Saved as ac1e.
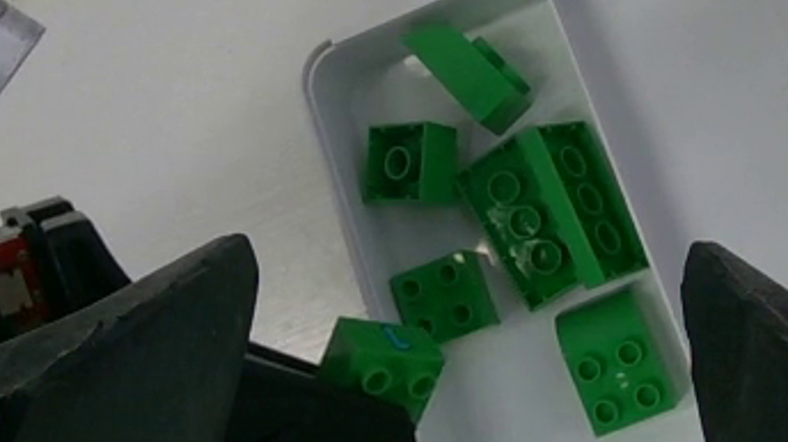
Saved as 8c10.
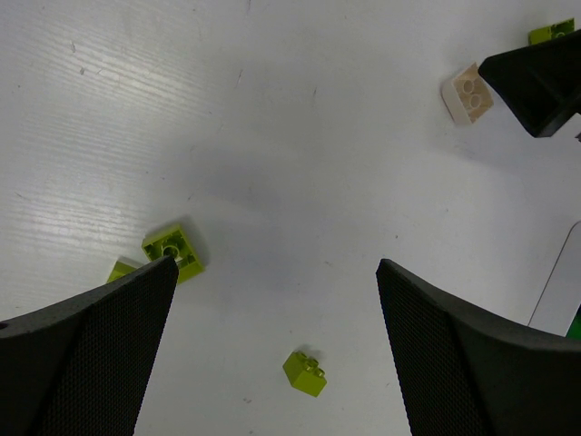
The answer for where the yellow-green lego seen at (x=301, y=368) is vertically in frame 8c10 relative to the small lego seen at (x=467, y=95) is down.
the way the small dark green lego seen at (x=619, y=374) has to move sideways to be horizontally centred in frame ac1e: left.
